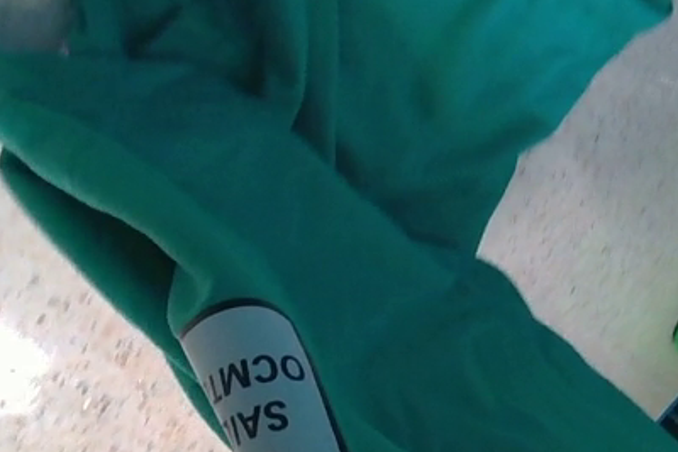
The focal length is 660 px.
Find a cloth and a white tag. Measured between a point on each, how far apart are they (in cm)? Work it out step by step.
Cloth: pixel (280, 126), depth ≈ 19.0 cm
White tag: pixel (243, 349), depth ≈ 8.1 cm
Offset in the image plane ≈ 6.0 cm
Depth offset = 19.0 − 8.1 = 10.9 cm
Total distance = √(offset in the image plane² + depth offset²) = √(6.0² + 10.9²) = 12.4 cm
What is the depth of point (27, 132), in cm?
13.6
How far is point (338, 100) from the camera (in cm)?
21.8
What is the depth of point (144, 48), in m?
0.176
